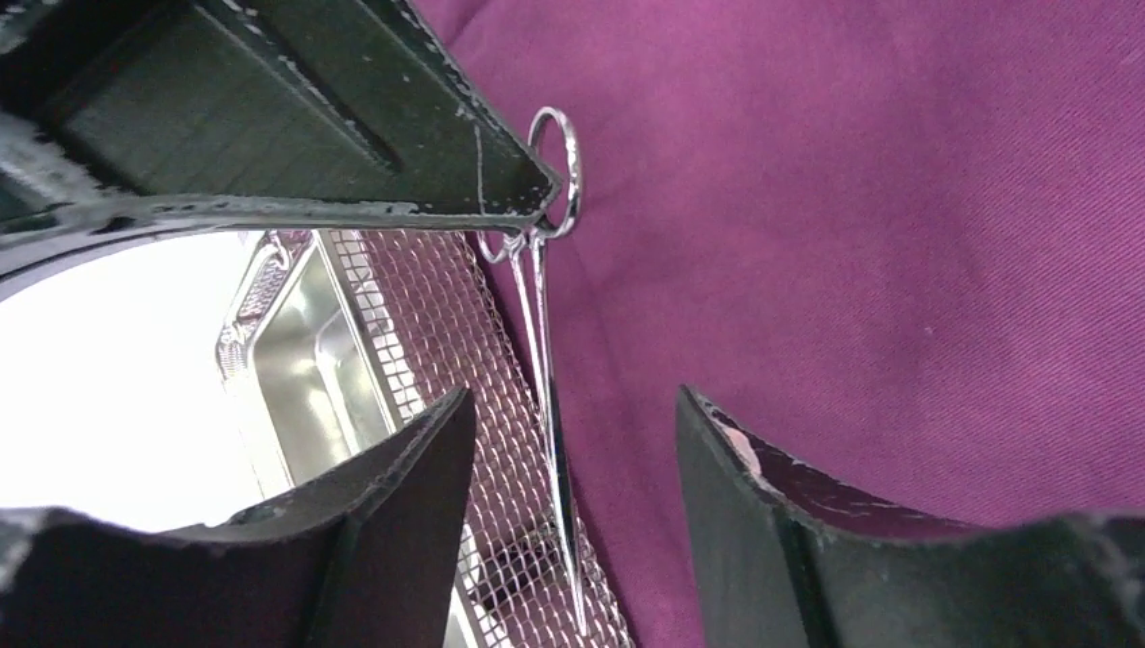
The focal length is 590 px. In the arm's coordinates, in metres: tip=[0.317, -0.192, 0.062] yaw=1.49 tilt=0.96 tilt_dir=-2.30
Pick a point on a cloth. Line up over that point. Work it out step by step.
Cloth: pixel (852, 257)
Spot straight below the gripper: (690, 349)
Error right in the image: about 0.043 m
Error up in the image: about 0.036 m
Image right, in the arm's axes = (cos(yaw), sin(yaw)) = (cos(1.49), sin(1.49)) = (0.081, 0.997)
Image up, in the arm's axes = (-sin(yaw), cos(yaw)) = (-0.997, 0.081)
Move = error right * image right + error up * image up = 0.043 * (0.081, 0.997) + 0.036 * (-0.997, 0.081) = (-0.032, 0.046) m
Target = tip + move = (0.317, -0.192) + (-0.032, 0.046) = (0.285, -0.146) m
Distance to move = sqrt((-0.032)^2 + 0.046^2) = 0.056 m
Lined up before moving (within 0.02 m)? 0.056 >= 0.02, so no
